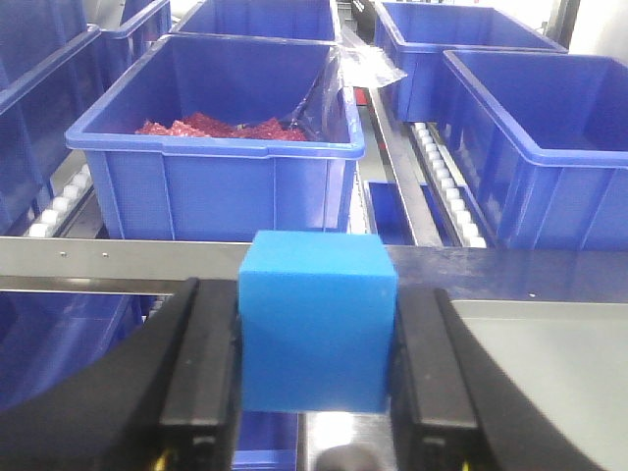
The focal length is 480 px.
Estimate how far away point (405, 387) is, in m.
0.086
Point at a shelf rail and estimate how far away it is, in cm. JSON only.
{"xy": [98, 256], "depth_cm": 65.4}
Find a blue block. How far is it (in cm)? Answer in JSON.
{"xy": [316, 314], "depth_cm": 10.5}
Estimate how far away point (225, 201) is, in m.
0.615
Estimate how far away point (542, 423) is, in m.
0.075
